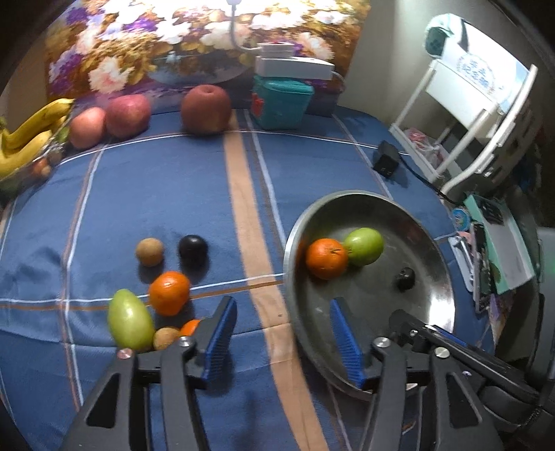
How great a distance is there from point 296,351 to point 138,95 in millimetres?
395

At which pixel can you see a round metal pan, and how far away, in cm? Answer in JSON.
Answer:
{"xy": [447, 278], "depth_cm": 21.7}

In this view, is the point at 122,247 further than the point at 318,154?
No

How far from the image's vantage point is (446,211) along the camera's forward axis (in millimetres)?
355

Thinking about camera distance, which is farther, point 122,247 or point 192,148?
point 192,148

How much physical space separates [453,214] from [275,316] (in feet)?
1.477

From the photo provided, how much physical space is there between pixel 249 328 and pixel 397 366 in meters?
0.131

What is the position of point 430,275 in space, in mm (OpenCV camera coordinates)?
(204, 42, 237)

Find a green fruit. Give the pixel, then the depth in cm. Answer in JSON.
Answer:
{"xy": [130, 321], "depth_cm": 11.8}

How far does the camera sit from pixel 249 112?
1.069 feet

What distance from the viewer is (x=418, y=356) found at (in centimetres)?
7.0

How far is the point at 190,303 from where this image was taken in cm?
16.5

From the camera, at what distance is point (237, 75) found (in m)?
0.271

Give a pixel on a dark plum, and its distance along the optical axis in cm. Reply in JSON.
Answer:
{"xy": [406, 278], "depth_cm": 21.5}

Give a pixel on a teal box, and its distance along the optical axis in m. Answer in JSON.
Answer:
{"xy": [281, 104], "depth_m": 0.267}

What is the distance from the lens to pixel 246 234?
0.207 metres

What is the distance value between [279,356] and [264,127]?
0.314 metres

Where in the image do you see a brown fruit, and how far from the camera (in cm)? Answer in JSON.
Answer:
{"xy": [150, 252], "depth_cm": 15.7}

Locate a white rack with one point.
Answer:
(479, 104)

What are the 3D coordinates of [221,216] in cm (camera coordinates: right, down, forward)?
(-6.0, -2.8, 20.9)

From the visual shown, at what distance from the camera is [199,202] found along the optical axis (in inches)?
8.28

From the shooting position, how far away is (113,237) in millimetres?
168

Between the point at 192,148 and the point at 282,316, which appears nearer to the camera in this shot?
the point at 282,316
